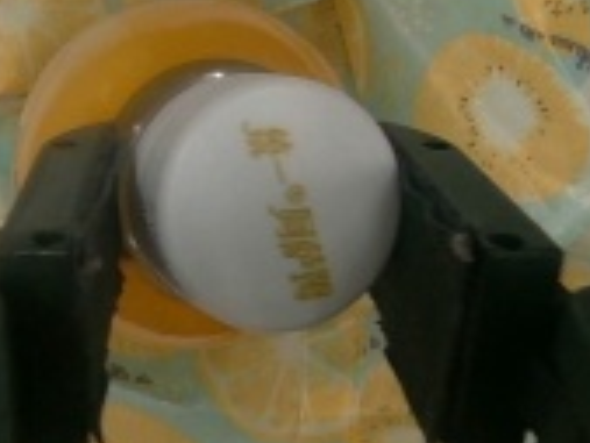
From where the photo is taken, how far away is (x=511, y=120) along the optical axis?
20.9cm

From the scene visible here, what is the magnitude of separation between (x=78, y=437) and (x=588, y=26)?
18.3cm

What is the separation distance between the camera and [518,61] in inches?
8.33

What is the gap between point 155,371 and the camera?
18.1cm

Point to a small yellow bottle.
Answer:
(197, 85)

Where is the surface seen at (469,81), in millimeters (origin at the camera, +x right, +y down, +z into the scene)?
(45, -37, 209)

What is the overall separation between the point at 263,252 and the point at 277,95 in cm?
1.8

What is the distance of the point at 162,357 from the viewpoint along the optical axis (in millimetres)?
181

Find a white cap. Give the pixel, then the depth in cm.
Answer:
[267,197], 8.9 cm

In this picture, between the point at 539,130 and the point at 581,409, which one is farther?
the point at 539,130

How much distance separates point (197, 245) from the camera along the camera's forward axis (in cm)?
8.8

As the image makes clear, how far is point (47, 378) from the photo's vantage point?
2.94 inches

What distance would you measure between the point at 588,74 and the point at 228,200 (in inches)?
5.99

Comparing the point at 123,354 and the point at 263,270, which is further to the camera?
the point at 123,354

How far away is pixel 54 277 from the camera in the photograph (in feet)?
0.23

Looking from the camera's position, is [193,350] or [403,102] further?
[403,102]

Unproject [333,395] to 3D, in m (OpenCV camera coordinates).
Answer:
(0.008, 0.042, 0.194)

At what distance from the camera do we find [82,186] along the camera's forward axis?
0.280 ft
